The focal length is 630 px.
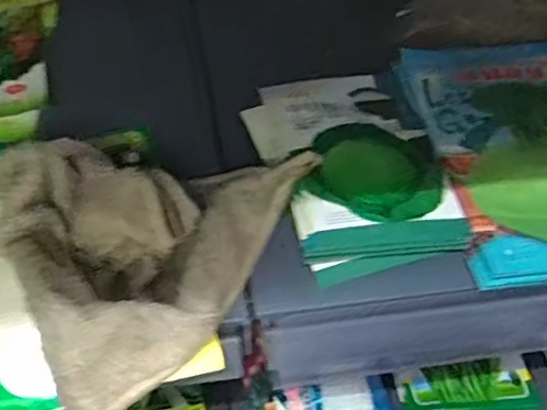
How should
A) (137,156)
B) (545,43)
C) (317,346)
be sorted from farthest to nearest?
(545,43) → (137,156) → (317,346)

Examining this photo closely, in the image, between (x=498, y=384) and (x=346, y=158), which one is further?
(x=498, y=384)

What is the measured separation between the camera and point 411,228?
37.4 centimetres

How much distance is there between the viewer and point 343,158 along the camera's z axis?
0.39m

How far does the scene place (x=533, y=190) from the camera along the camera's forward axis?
400 millimetres

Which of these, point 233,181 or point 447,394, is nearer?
point 233,181

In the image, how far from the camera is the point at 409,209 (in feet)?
1.26

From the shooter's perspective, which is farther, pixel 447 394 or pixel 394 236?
pixel 447 394

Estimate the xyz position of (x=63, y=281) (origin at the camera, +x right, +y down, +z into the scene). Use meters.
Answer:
(-0.103, 0.038, 0.303)

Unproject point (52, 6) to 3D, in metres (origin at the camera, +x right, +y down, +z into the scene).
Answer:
(-0.173, -0.154, 0.497)

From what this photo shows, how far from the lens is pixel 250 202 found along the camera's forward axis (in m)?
0.38

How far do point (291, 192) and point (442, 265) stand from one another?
9.7 cm

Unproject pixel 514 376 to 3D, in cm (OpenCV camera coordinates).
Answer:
(24.6, 17.6, 65.1)

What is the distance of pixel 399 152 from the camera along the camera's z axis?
1.341 feet

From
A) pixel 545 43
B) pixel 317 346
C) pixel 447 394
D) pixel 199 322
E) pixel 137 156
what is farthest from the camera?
pixel 447 394

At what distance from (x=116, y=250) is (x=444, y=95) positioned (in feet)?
0.83

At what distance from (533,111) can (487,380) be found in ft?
1.02

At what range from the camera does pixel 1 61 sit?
1.480ft

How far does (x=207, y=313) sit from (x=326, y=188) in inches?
4.26

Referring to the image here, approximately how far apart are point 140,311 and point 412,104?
0.808 feet

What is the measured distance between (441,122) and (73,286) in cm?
26.1

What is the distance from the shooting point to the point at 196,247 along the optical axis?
345 millimetres

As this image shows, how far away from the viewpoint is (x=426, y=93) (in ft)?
1.47
